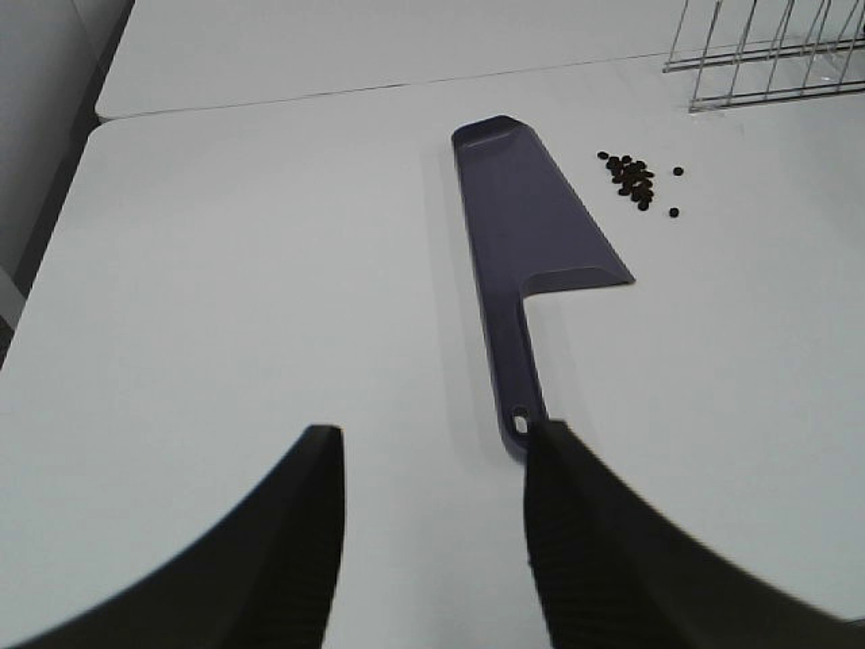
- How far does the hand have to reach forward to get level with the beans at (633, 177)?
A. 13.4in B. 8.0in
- A
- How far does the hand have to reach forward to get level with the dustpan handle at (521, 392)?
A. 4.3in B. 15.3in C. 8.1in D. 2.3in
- C
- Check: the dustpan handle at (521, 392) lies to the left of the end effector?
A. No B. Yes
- A
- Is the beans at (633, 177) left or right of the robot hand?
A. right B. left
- A
